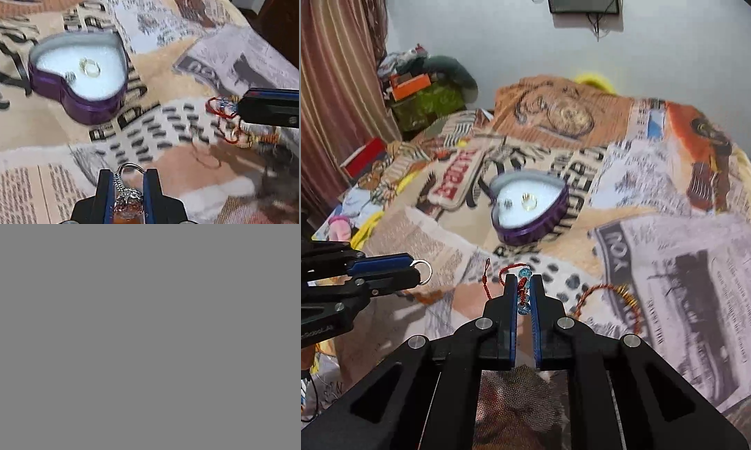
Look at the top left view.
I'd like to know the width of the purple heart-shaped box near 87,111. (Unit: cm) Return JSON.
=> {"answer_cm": 9.6}
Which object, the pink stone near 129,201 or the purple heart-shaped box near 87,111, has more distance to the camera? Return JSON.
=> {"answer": "purple heart-shaped box"}
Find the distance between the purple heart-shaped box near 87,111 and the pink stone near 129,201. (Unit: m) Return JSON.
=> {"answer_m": 0.118}
